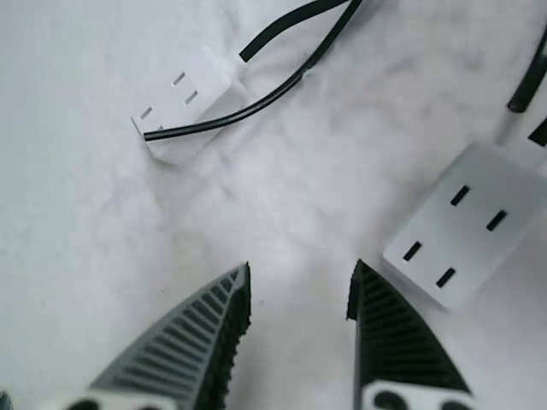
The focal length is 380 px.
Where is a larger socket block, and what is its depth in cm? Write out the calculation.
Pixel: (462, 225)
Endpoints: (419, 288), (514, 163)
Apparent size = √((514 - 419)² + (288 - 163)²) = 157 px
Physical size ≈ 5.1 cm
Distance from the camera = focal length · physical size / apparent size = 380 · 5.1 / 157 = 12.3 cm
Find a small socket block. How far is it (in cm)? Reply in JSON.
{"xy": [184, 102], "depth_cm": 16.1}
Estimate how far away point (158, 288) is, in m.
0.178
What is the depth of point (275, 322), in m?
0.153
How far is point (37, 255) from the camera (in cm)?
21.4
